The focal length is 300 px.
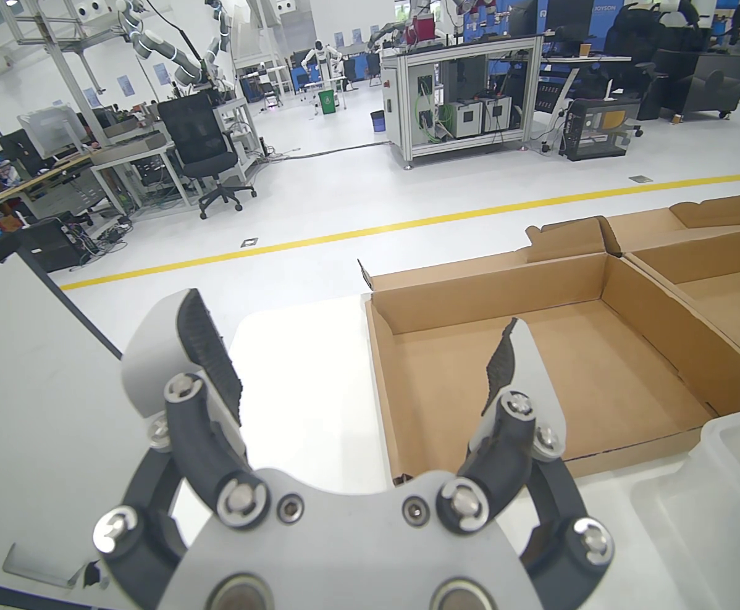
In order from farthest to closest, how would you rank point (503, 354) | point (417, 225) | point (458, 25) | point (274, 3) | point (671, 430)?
point (274, 3), point (458, 25), point (417, 225), point (671, 430), point (503, 354)

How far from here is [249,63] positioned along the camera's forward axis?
505.0 cm

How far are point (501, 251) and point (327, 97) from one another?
5.40m

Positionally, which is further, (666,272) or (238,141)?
(238,141)

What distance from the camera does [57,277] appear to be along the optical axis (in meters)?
2.36

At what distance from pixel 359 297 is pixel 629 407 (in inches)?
14.02

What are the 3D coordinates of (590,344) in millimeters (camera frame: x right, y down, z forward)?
(259, 47, 353)

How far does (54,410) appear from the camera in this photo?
35.2cm

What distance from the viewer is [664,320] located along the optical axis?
31.6 centimetres

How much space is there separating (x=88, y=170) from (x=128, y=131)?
0.63m

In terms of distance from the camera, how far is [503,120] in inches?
108.76

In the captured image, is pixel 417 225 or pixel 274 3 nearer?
pixel 417 225

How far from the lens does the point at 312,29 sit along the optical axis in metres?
5.11

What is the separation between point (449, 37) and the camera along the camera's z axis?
9.461ft

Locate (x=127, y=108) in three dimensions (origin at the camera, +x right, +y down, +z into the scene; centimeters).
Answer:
(-301.2, -245.5, 328.8)

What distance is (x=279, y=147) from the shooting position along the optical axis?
13.513 ft

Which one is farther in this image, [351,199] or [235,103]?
[235,103]

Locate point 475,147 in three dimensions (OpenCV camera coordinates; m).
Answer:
(1.092, -1.620, 3.053)

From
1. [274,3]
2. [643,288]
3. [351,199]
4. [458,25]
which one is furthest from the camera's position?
[274,3]

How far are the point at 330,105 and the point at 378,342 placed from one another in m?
6.39

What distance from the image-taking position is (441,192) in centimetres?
238.5

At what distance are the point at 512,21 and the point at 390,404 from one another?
388.4 cm

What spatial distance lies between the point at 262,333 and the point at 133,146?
3.56m
